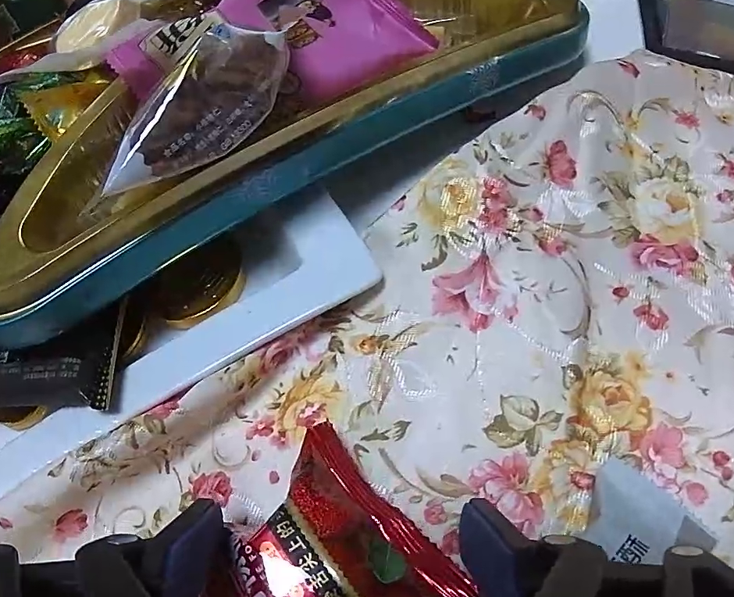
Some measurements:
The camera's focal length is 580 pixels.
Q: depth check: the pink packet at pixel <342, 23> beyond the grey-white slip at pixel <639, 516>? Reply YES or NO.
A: YES
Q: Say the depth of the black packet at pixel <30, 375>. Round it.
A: 7 in
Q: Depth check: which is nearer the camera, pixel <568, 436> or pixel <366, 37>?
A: Pixel <568, 436>
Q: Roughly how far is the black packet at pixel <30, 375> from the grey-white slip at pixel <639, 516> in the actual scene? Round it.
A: 7 in
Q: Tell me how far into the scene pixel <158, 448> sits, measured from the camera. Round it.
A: 7 in
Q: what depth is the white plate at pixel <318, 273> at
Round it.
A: 7 in
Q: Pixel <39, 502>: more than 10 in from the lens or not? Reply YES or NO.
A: NO
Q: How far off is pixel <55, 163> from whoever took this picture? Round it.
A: 7 in
